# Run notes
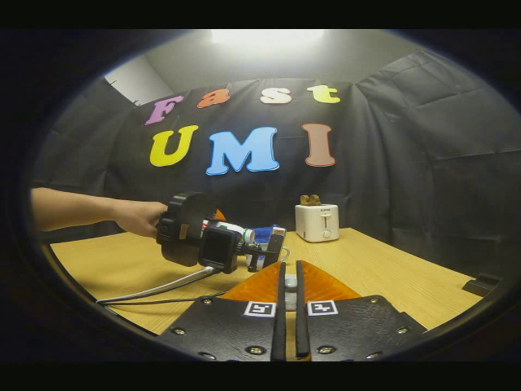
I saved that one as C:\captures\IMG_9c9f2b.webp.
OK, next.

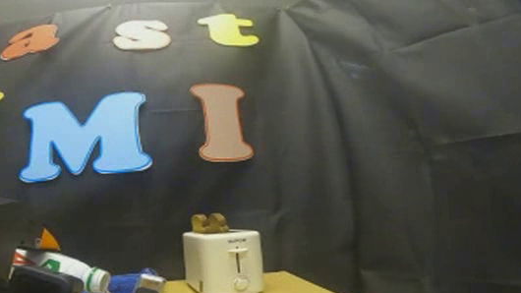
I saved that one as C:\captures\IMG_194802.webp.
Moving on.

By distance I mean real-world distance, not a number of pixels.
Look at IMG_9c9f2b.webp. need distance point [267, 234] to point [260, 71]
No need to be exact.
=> 65 inches
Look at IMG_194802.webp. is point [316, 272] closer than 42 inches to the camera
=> yep
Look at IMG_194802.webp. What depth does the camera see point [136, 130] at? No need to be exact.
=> 31 inches
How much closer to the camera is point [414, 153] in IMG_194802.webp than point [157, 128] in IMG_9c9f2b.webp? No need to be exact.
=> 9 inches
